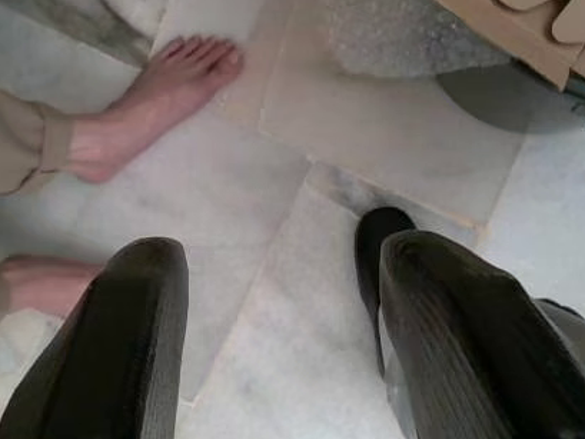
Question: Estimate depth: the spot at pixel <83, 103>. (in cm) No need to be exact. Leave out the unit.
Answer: 68

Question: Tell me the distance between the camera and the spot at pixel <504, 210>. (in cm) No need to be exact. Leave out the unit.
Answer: 62

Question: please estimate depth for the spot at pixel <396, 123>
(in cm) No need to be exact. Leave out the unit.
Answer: 63

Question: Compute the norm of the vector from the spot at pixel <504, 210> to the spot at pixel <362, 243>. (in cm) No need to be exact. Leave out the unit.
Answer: 15

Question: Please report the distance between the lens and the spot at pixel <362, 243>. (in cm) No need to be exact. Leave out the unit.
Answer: 62

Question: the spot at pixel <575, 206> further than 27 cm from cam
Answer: Yes

